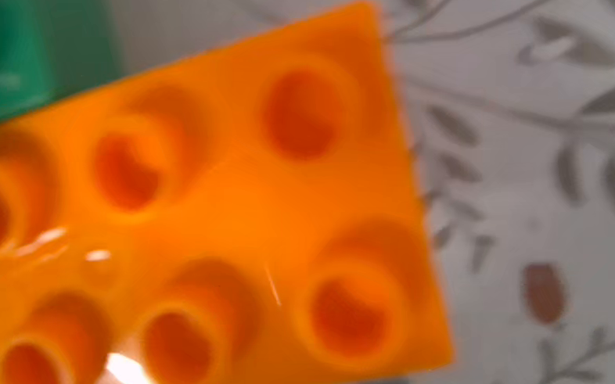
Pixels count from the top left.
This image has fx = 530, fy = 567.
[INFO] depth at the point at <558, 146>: 83 mm
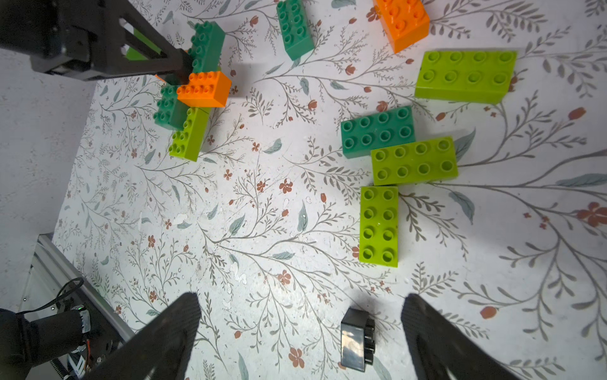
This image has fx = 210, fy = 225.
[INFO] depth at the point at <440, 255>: 181 mm
